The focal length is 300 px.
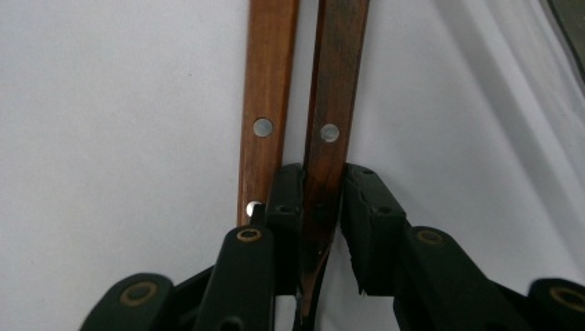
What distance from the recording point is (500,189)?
0.358ft

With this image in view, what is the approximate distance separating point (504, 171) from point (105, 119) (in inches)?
5.61

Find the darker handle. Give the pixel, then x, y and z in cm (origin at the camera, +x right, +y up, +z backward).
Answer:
(338, 83), at (1.3, 2.2, -8.2)

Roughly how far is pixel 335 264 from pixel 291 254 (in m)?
0.029

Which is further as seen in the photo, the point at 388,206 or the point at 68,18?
the point at 68,18

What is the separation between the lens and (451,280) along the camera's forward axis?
54 mm

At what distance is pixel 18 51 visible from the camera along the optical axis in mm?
99

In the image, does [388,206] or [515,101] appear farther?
[515,101]

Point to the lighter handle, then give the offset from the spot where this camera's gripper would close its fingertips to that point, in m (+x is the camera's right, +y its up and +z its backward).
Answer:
(268, 83), offset (-0.016, 0.030, 0.027)

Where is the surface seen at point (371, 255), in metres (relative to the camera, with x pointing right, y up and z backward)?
(0.019, -0.021, -0.070)

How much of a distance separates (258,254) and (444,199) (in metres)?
0.079

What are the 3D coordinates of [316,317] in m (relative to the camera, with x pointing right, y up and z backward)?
(0.009, -0.055, -0.108)

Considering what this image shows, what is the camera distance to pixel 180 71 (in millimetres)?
101

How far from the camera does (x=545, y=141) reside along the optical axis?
0.351 feet

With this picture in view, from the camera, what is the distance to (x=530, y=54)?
102mm

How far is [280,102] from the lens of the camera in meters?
0.081

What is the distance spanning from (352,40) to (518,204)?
88 mm

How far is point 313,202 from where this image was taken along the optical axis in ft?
0.290
